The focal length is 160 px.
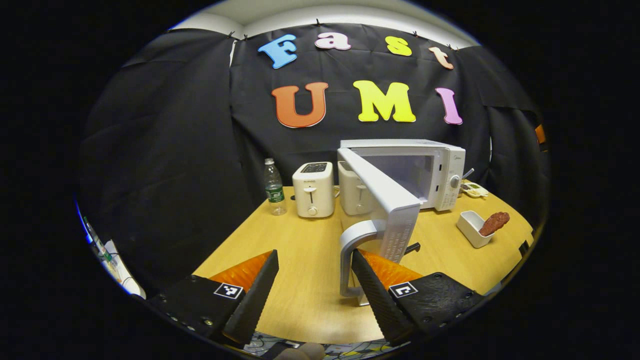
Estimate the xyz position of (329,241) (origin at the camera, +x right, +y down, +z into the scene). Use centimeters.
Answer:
(2.9, 17.0, 37.4)

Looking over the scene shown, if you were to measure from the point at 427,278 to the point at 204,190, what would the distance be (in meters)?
0.819

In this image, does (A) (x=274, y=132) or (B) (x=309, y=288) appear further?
(A) (x=274, y=132)

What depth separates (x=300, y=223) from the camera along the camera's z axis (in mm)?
466

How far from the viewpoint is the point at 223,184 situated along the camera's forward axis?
0.706 meters

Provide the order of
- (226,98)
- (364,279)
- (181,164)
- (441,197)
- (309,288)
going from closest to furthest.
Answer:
(364,279), (309,288), (441,197), (181,164), (226,98)

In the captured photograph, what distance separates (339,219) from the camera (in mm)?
476

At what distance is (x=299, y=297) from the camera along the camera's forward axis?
212 mm

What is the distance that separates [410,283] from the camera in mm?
66

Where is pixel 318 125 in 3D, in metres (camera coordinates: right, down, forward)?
(0.003, -0.329, 0.766)

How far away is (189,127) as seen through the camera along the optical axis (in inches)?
19.61

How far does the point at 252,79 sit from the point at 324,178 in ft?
2.561

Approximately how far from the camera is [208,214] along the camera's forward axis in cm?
63.0

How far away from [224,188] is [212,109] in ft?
1.533

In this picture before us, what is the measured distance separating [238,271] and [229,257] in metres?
0.299

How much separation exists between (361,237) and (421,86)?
1.058 metres

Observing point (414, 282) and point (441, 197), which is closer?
point (414, 282)

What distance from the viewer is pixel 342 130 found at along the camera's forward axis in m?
0.771

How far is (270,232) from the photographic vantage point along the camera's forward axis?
1.395ft

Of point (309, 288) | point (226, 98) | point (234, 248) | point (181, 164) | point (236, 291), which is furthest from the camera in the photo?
point (226, 98)

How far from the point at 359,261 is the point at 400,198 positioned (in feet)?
0.224

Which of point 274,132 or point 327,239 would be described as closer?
point 327,239

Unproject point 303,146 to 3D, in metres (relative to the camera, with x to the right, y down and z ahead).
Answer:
(-0.074, -0.208, 0.793)
